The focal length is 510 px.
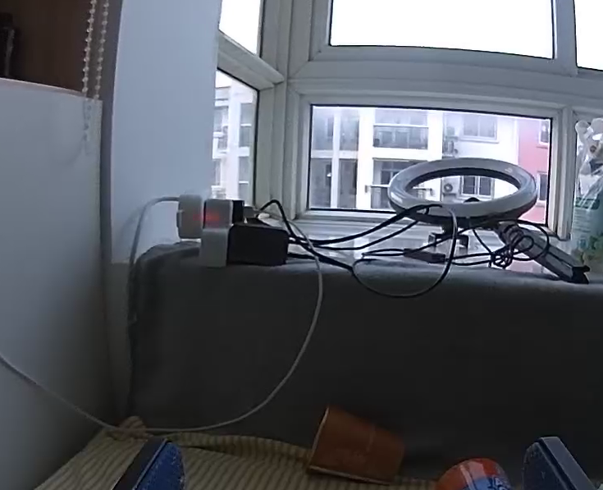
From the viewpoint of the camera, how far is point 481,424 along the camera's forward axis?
46.7cm

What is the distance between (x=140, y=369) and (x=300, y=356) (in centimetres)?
20.3

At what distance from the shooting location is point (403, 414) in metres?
0.484

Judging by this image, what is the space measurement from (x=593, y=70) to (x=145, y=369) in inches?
47.87

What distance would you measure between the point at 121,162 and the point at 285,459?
1.297 ft

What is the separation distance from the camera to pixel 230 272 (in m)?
0.533

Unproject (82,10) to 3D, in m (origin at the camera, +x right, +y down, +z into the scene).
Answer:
(-0.271, -0.291, 0.530)

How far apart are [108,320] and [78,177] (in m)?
0.179

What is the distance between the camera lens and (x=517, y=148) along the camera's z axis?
1188 mm

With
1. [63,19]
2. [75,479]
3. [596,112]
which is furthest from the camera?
[596,112]

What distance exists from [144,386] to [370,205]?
862 millimetres

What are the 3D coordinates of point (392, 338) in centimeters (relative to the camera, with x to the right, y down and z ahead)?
(8.9, 9.1, 48.2)

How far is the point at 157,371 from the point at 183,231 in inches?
6.43

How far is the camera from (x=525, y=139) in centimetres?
117.7

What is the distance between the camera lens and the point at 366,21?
1222 millimetres

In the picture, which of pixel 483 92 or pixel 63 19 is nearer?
pixel 63 19

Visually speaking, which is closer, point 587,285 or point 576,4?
point 587,285

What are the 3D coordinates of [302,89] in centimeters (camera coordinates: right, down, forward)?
(-0.4, -39.4, 124.3)

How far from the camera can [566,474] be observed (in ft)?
0.270

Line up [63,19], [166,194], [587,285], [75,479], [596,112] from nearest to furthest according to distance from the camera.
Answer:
[75,479], [587,285], [63,19], [166,194], [596,112]

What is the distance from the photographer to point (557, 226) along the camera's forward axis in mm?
1120

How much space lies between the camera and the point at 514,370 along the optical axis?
1.504 ft

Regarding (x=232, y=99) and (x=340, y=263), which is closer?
(x=340, y=263)
